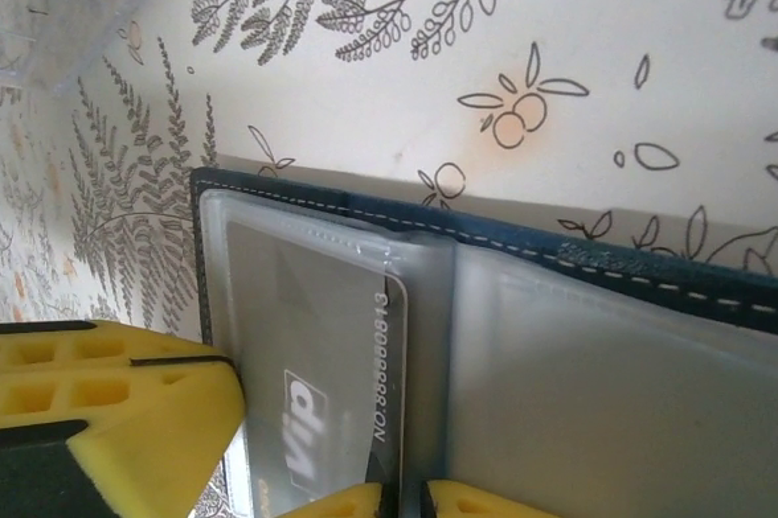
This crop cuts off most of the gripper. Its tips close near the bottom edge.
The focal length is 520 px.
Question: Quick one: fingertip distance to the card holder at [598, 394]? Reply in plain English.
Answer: The card holder at [598, 394] is located 4.4 centimeters from the end effector's fingertips.

